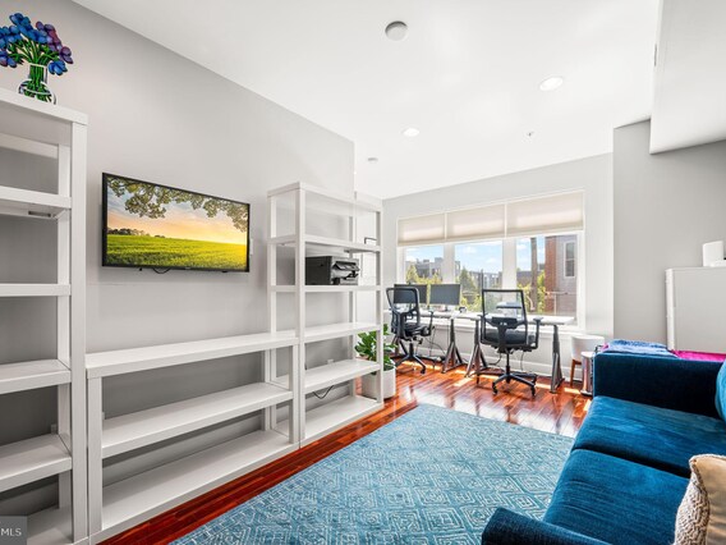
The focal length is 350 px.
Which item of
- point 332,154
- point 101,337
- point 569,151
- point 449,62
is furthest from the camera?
point 569,151

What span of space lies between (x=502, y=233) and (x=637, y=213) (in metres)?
1.64

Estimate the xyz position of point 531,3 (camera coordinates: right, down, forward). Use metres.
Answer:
(0.92, -1.47, 1.98)

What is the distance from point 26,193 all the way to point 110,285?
732mm

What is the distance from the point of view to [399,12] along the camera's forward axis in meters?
2.02

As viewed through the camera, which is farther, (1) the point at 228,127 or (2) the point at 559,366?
(2) the point at 559,366

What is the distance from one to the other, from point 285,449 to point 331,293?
145 centimetres

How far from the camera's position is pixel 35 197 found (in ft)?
4.65

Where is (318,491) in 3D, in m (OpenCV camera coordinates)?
(-0.25, 1.24, 1.98)

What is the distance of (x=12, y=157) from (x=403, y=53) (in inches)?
90.4

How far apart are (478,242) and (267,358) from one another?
3775 millimetres

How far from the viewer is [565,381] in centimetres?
430

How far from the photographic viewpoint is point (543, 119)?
337cm

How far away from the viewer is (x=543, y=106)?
3125mm

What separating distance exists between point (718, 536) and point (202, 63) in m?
3.17

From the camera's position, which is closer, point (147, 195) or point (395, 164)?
point (147, 195)

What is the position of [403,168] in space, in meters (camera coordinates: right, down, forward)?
(0.52, -1.37, 4.67)

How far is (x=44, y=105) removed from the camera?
4.73 ft

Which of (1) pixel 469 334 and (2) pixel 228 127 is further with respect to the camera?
(1) pixel 469 334

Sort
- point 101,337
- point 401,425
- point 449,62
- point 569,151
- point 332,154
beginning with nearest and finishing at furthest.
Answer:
1. point 101,337
2. point 449,62
3. point 401,425
4. point 332,154
5. point 569,151

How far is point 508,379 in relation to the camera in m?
4.09

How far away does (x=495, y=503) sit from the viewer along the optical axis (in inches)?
75.7

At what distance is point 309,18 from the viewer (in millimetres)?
2061
